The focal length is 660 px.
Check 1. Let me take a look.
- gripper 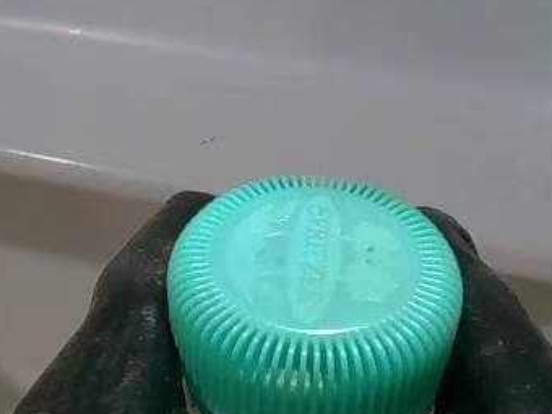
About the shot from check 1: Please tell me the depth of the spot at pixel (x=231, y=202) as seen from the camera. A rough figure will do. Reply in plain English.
Maybe 8 cm.

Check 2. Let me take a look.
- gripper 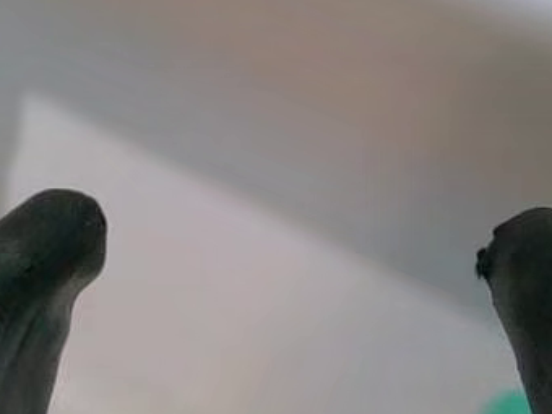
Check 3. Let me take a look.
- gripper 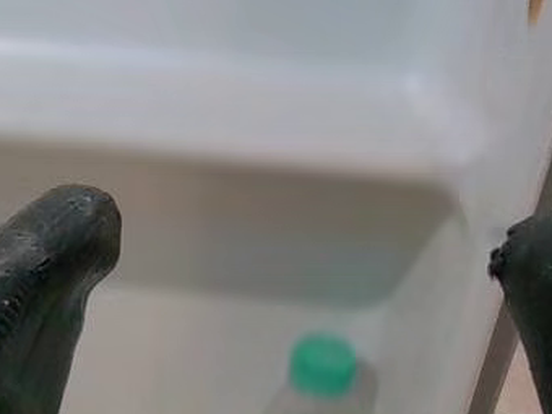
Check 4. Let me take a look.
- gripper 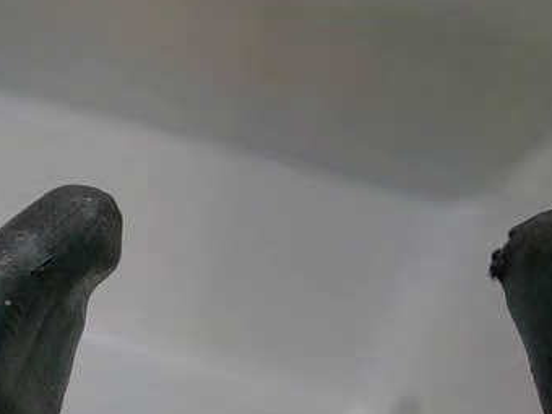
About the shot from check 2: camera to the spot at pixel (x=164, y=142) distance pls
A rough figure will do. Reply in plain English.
It's roughly 22 cm from the lens.

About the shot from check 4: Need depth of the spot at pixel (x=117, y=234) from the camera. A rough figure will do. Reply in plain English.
Depth: 10 cm.

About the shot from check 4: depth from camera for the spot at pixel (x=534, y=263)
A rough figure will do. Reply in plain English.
Close to 9 cm.

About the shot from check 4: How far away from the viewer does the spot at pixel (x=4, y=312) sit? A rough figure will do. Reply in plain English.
The camera is 7 cm from the spot at pixel (x=4, y=312).

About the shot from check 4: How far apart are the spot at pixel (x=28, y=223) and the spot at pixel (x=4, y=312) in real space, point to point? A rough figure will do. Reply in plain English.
2 cm or so.

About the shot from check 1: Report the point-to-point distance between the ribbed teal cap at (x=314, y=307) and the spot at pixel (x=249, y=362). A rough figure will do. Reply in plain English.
Best guess: 1 cm.

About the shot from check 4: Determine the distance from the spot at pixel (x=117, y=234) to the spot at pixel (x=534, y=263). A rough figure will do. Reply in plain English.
Approximately 6 cm.

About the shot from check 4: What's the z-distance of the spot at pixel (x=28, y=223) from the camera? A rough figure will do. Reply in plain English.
I'd say 8 cm.

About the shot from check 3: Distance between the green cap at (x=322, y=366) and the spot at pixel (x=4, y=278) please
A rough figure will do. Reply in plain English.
Roughly 24 cm in a straight line.

